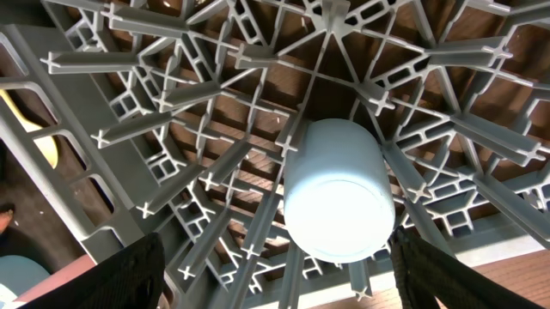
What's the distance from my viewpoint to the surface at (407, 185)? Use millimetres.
150 millimetres

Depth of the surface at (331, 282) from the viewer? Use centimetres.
26.0 centimetres

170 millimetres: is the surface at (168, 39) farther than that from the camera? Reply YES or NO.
YES

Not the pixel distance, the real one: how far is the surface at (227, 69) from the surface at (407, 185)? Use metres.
0.159 metres

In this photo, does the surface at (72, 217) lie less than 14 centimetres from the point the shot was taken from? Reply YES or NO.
NO

